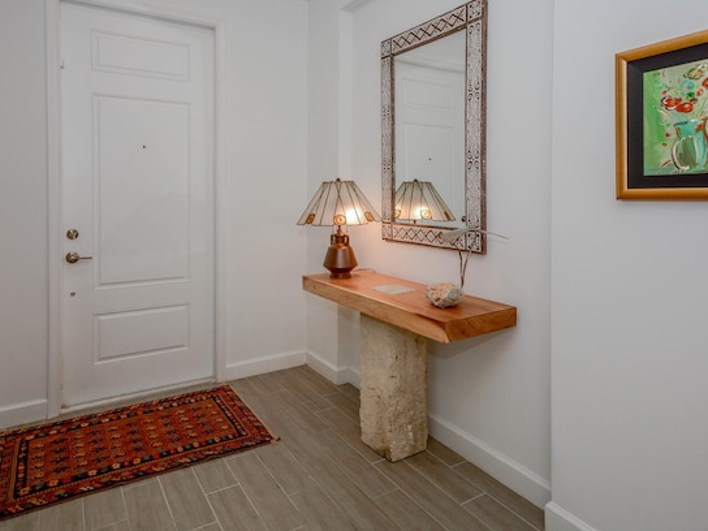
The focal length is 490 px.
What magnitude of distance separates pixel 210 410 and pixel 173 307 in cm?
76

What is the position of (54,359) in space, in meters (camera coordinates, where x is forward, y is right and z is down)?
(2.81, -1.74, 0.55)

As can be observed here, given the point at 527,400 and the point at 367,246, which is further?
the point at 367,246

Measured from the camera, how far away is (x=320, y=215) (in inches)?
114

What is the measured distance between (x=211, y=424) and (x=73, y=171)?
1.69 metres

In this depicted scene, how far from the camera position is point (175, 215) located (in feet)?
10.5

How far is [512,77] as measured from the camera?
2.12 metres

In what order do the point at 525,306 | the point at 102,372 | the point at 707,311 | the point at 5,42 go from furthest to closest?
the point at 102,372 > the point at 5,42 > the point at 525,306 > the point at 707,311

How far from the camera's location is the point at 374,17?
297 centimetres

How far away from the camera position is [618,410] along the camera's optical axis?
1.66m

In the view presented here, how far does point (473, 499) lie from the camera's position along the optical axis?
2117mm

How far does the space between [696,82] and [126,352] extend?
315 cm

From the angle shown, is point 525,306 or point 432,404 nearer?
point 525,306

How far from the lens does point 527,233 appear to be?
6.82 ft

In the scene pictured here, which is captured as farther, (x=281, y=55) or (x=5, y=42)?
(x=281, y=55)

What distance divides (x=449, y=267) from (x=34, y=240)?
2278mm

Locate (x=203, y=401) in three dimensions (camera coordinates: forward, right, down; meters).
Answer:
(3.05, -0.94, 0.85)

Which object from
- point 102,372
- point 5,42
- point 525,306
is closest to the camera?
point 525,306

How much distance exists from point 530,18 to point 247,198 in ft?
6.82

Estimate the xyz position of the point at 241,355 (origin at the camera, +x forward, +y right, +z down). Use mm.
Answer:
(3469, -797, 639)

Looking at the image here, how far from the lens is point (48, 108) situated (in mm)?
2693

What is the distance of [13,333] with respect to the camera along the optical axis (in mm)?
2693

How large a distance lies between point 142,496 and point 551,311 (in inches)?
73.3
